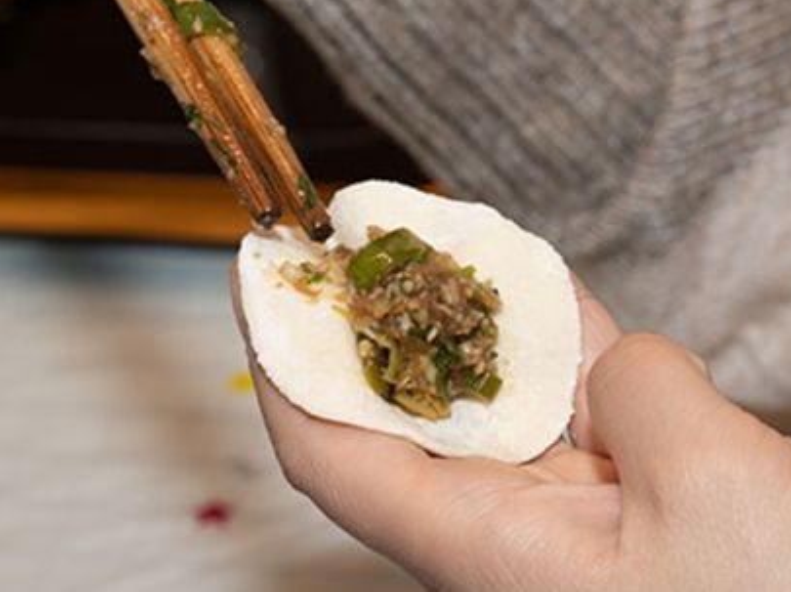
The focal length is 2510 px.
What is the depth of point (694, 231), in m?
0.748
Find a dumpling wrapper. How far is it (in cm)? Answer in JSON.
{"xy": [329, 335], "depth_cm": 56.7}
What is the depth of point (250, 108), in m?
0.562
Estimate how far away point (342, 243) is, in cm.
57.7
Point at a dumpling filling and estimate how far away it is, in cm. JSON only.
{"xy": [415, 321], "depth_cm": 55.8}
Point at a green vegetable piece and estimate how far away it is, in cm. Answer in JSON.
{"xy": [200, 20], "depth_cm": 57.0}
